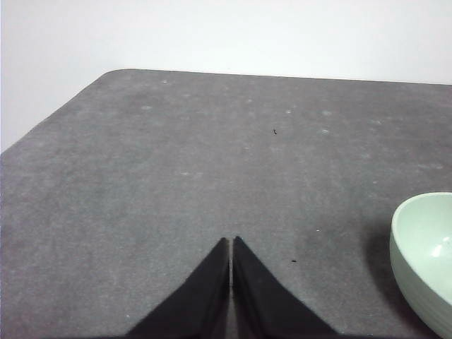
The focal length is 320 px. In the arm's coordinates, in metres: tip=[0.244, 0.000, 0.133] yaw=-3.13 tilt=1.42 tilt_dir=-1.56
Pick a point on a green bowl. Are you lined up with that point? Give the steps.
Green bowl: at (424, 251)
Spot straight below the gripper: below the image
Error right in the image ~ 0.160 m
Error up in the image ~ 0.106 m
Image right, in the arm's axes = (cos(yaw), sin(yaw)) = (cos(-3.13), sin(-3.13)) = (-1.000, -0.012)
Image up, in the arm's axes = (-sin(yaw), cos(yaw)) = (0.012, -1.000)
Move = error right * image right + error up * image up = 0.160 * (-1.000, -0.012) + 0.106 * (0.012, -1.000) = (-0.159, -0.108) m
Goal = tip + move = (0.244, 0.000) + (-0.159, -0.108) = (0.085, -0.108) m
Length of the move = sqrt((-0.159)**2 + (-0.108)**2) = 0.192 m
Lined up (within 0.02 m)? 0.192 >= 0.02, so no
